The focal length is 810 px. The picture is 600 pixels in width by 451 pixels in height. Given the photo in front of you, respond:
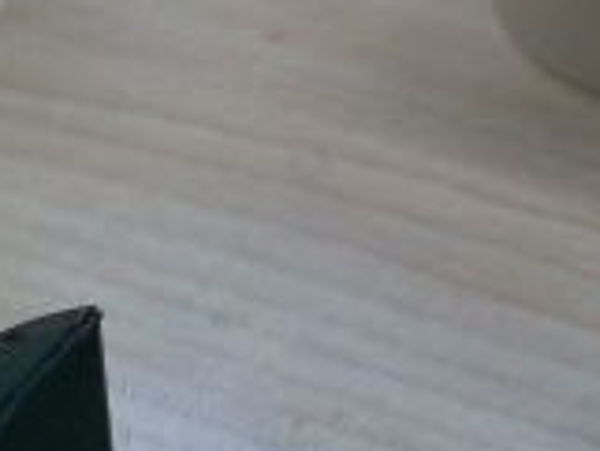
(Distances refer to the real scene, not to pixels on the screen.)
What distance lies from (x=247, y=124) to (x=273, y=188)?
15mm

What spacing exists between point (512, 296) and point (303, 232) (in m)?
0.037

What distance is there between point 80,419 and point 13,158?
0.080m

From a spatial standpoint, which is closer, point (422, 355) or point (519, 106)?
point (422, 355)

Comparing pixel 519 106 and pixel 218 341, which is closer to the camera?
pixel 218 341

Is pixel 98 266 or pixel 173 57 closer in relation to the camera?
pixel 98 266

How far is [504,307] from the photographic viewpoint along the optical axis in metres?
0.130

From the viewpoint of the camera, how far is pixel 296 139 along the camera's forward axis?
15.2cm

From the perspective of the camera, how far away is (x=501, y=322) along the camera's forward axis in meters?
0.129

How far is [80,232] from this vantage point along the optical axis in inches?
5.61

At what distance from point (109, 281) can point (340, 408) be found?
0.146ft

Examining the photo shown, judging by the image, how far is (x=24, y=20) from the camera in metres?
0.173

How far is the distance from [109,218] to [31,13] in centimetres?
5.6

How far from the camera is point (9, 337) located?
0.086m

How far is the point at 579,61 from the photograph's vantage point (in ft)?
0.496

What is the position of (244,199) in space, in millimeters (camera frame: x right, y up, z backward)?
(-10, 4, -145)

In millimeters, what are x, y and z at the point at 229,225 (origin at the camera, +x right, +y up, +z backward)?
(-12, 0, -142)

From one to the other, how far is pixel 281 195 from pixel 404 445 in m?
0.050

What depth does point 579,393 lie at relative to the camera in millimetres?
122

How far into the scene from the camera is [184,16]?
0.171m

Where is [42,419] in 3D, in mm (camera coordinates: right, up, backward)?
(-24, -18, -77)
